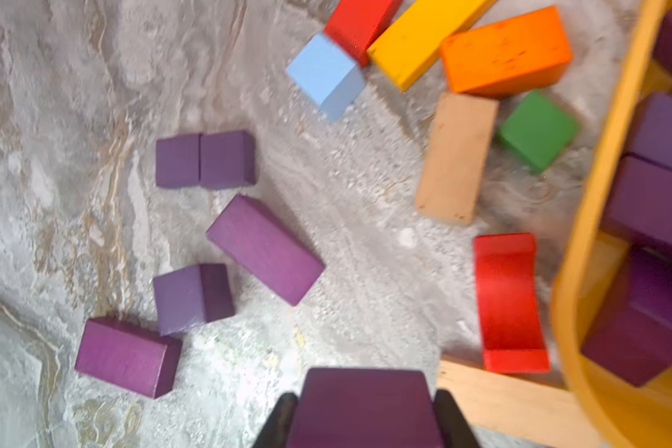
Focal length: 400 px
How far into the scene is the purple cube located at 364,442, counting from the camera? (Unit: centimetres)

7 centimetres

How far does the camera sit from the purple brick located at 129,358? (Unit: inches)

9 inches

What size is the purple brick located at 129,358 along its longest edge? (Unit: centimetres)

6 centimetres

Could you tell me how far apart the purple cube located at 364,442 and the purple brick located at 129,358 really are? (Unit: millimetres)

219 millimetres

